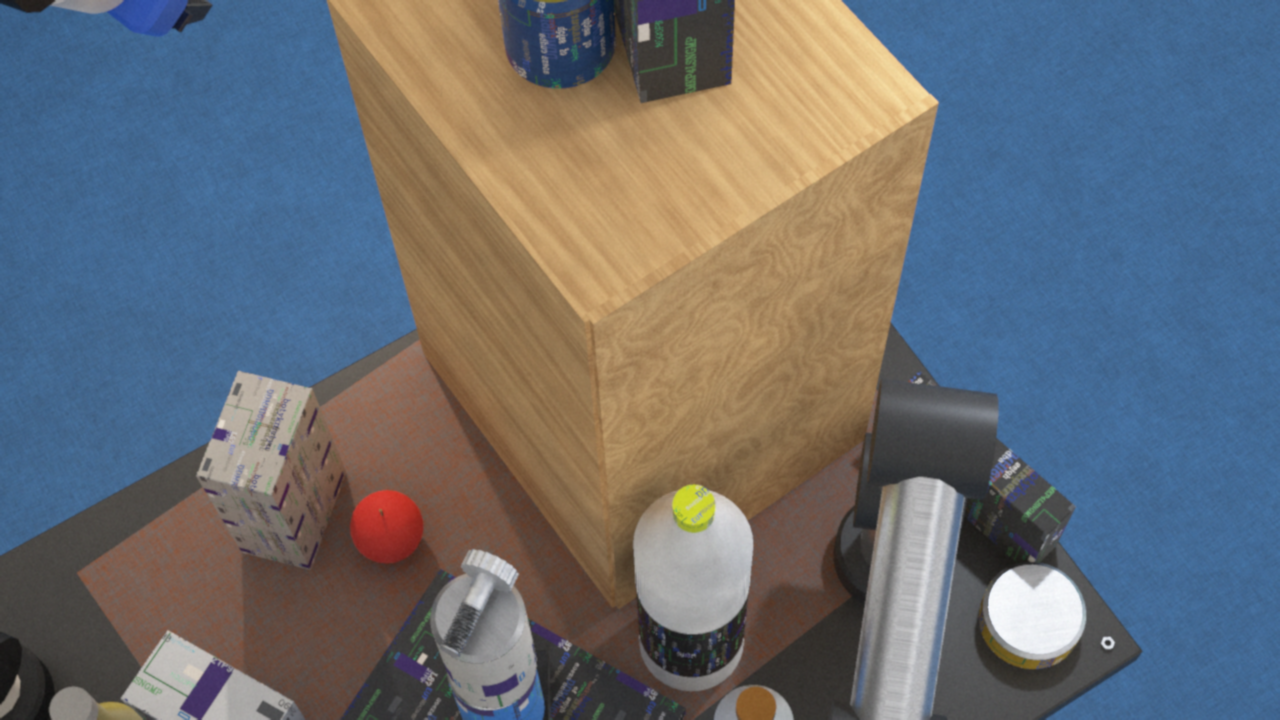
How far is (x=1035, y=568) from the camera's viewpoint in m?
1.597

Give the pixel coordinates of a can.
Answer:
(1032,615)

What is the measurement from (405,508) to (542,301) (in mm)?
456

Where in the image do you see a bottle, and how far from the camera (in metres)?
(692, 587), 1.375 metres

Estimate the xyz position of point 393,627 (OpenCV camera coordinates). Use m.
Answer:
(-0.209, 0.227, 1.621)

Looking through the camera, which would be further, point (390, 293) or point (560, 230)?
point (390, 293)

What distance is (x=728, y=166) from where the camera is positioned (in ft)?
3.905

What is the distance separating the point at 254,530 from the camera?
62.39 inches

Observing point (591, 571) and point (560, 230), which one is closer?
point (560, 230)

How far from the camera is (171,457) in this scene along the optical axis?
2.490 meters

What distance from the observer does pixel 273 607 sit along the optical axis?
1631 millimetres

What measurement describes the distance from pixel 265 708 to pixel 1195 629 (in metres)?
1.300

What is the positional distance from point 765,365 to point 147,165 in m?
1.546

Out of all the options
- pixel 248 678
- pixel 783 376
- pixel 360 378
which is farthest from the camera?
pixel 360 378

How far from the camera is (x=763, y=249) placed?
1.216 m

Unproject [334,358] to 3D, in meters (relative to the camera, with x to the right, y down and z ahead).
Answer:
(-0.408, -0.002, 2.549)

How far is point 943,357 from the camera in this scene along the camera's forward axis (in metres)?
2.533

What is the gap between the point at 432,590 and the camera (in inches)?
63.57

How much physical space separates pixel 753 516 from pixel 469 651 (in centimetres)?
41.9
